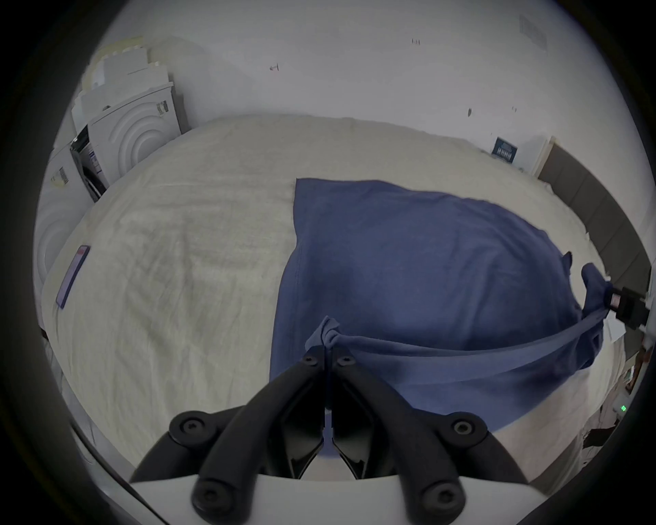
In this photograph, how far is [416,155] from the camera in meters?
0.429

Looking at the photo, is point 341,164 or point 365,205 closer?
point 365,205

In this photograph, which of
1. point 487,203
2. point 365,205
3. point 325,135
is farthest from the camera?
point 325,135

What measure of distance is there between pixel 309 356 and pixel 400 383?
0.107 meters

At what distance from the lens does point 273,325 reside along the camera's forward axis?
0.548 ft

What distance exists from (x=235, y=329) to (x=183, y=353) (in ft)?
0.208

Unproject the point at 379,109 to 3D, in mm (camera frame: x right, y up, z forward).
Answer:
(245, 751, 728)

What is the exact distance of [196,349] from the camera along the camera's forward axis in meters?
0.146

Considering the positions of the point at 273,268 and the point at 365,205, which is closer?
the point at 273,268

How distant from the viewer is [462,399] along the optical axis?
0.131 meters

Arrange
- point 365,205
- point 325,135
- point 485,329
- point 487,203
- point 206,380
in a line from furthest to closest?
point 325,135
point 487,203
point 365,205
point 485,329
point 206,380

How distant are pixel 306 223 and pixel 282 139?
0.368 meters

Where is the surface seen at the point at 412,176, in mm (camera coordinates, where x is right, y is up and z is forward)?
(169, 175, 342)

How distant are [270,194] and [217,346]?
8.97 inches

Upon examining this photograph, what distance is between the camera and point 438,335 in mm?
163

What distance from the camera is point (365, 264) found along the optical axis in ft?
0.684

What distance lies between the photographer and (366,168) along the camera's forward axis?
1.127ft

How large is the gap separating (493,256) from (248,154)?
1.735ft

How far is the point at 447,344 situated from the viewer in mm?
158

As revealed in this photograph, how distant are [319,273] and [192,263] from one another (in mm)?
161

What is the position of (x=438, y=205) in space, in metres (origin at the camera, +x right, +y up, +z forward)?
(0.183, 0.097, 0.281)

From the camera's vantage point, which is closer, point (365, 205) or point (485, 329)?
point (485, 329)

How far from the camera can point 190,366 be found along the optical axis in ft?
0.442
